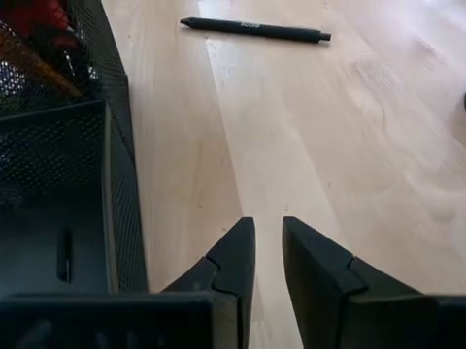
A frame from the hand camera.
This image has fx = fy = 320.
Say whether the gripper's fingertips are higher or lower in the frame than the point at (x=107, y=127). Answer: The gripper's fingertips are lower in the frame.
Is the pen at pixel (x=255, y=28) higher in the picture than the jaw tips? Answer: Yes.
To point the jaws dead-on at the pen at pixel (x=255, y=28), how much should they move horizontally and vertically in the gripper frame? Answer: You'd move 0.7 cm to the right and 8.2 cm up.
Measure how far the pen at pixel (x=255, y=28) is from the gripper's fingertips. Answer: 24.0 cm away.
